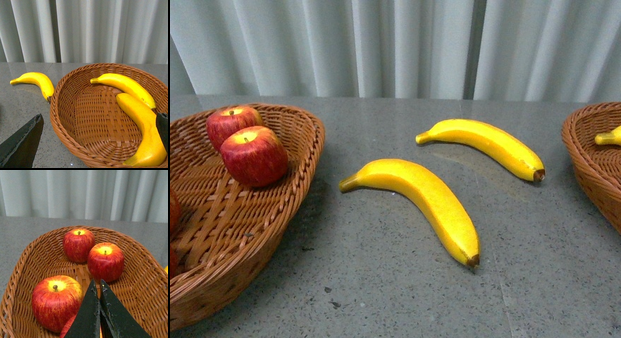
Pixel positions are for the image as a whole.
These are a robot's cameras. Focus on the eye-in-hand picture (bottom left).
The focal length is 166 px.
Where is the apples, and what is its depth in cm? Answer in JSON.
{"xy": [56, 300], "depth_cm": 19.9}
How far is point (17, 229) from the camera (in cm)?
54.8
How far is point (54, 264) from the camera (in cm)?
37.2
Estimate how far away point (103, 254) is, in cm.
28.9
